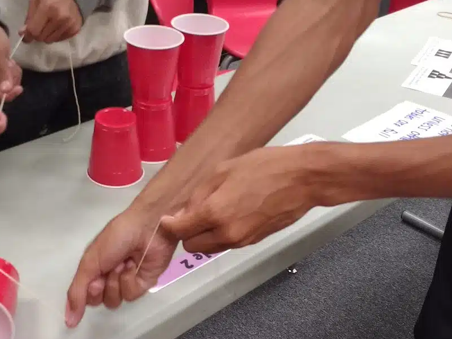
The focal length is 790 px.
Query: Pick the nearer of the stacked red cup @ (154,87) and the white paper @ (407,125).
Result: stacked red cup
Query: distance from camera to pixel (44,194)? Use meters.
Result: 1.16
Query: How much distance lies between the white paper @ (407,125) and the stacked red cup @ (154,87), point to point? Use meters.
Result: 0.49
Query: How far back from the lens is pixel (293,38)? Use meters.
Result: 1.10
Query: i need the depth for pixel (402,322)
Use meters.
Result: 2.00
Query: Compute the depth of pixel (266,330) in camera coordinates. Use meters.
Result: 1.93
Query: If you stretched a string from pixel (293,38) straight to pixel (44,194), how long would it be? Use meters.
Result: 0.42
